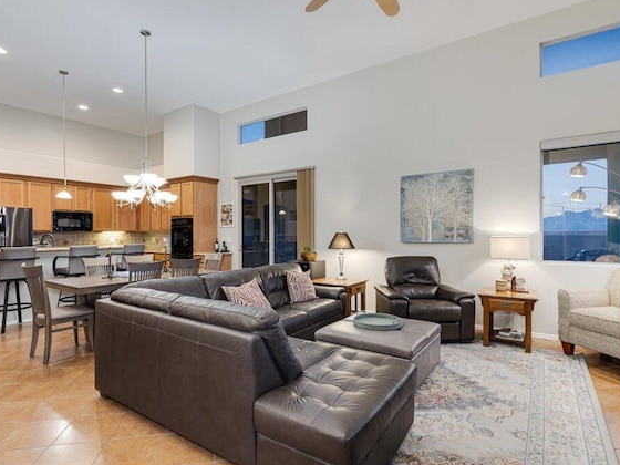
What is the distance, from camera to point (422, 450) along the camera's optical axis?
2.07 meters

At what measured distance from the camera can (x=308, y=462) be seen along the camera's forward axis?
61.9 inches

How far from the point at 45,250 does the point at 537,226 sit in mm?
6890

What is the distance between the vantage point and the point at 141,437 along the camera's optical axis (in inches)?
87.0

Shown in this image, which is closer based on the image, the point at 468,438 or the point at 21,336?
the point at 468,438

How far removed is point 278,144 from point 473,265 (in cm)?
401

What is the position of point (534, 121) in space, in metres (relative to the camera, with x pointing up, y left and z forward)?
(1.37, -2.77, 4.30)

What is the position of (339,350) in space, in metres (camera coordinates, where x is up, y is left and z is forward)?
(-0.87, -0.22, 2.54)

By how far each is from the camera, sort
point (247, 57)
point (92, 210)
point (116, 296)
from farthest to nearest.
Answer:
point (92, 210) → point (247, 57) → point (116, 296)

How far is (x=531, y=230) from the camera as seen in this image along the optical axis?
169 inches

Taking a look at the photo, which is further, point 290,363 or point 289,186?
point 289,186

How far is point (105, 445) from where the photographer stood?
2126 millimetres

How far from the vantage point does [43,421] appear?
241 cm

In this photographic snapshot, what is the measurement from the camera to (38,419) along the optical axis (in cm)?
244

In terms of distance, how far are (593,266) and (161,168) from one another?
8502 mm

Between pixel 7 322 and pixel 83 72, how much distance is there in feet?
13.1

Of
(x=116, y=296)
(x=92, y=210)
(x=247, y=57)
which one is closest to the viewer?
(x=116, y=296)

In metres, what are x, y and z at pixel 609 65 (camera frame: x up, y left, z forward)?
(1.85, -3.32, 3.88)

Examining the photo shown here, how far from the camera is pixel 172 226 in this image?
24.1 ft

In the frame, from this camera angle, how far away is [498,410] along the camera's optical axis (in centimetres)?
256

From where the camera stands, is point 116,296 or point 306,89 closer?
point 116,296

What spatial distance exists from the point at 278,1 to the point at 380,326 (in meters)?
3.67

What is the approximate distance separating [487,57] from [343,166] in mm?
2459
